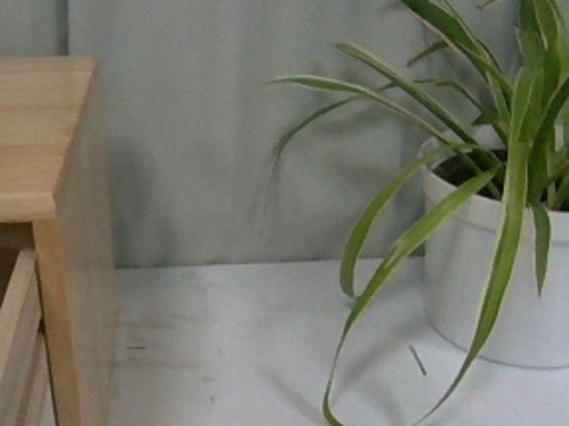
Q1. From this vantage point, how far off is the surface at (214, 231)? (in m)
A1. 0.722

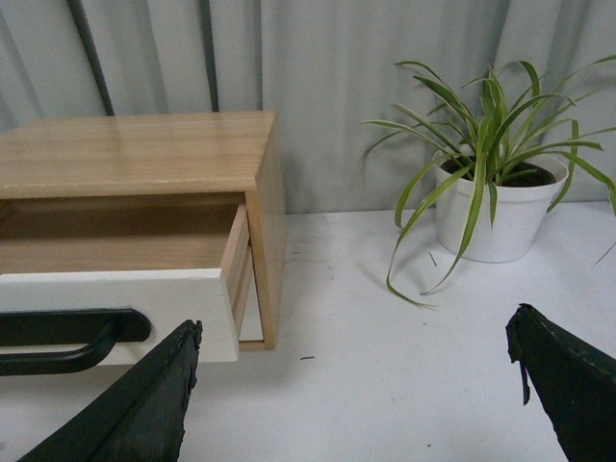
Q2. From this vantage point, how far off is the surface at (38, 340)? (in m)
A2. 0.256

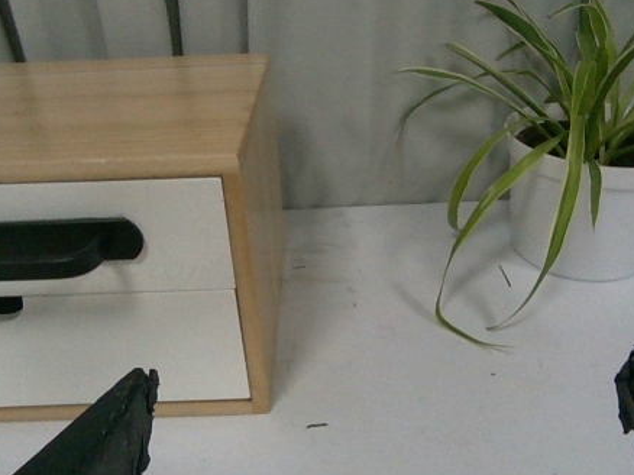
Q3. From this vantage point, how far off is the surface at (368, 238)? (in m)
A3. 0.675

